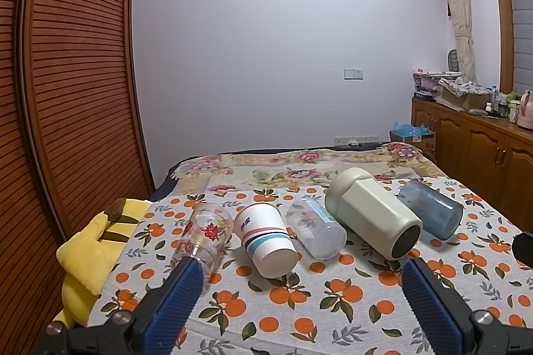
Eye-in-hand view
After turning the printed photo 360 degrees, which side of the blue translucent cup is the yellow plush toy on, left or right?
left
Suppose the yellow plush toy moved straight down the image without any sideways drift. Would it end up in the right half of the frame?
no
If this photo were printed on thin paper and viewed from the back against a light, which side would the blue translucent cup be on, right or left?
left
